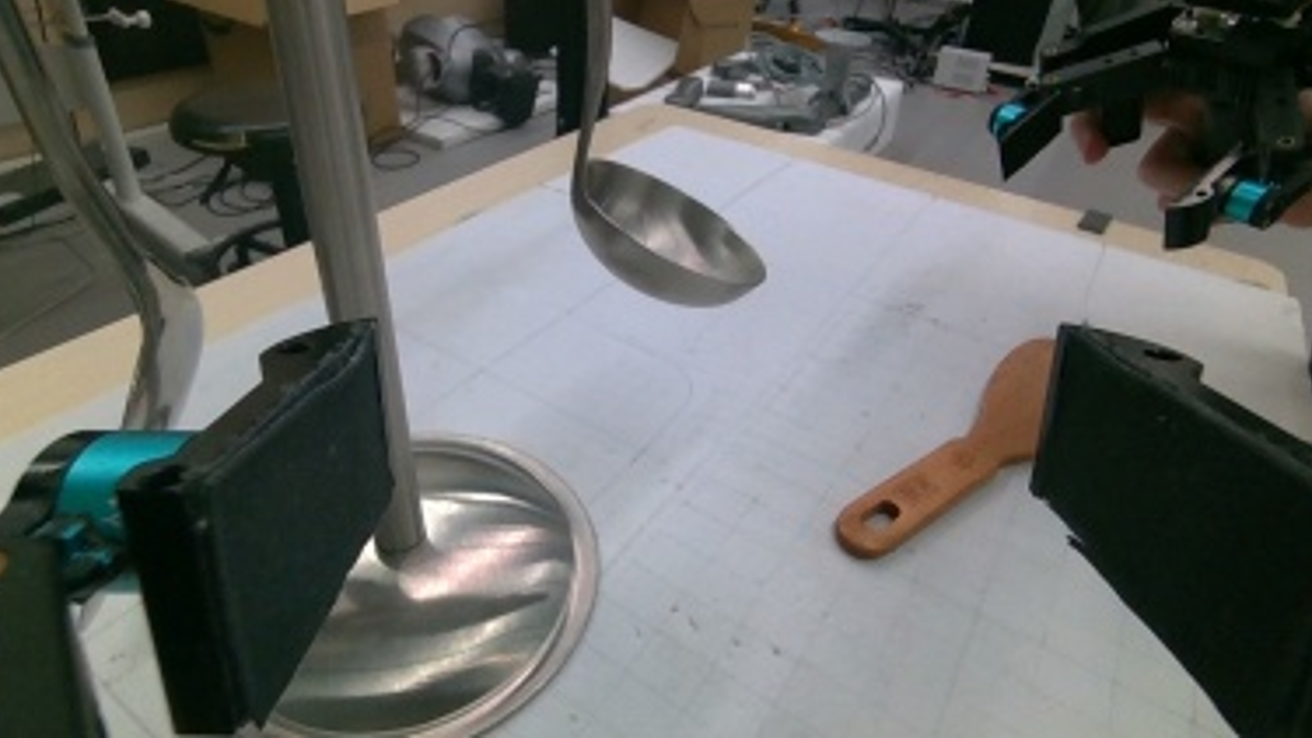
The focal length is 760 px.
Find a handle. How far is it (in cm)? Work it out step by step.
Pixel: (911, 498)
Edge pixels: (912, 466), (943, 512)
Size in the image = √((943 - 912)² + (512 - 466)²) = 55 px
Real size ≈ 2.4 cm
Depth = focal length × real size / size in the image = 760 × 2.4 / 55 = 33.2 cm
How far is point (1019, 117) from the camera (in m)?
0.335
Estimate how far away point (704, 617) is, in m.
0.280
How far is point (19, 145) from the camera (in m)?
2.106
